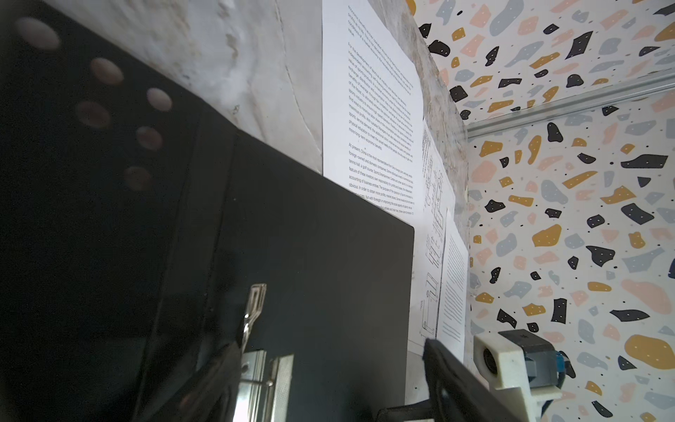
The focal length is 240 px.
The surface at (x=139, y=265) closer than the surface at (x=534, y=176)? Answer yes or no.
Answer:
yes
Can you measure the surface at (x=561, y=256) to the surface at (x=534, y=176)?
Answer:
18.6 cm
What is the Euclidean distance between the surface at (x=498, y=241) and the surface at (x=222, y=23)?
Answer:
71.6 cm
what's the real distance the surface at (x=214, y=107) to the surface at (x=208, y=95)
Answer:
0.5 cm
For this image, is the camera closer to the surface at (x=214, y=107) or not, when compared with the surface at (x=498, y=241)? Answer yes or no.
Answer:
yes
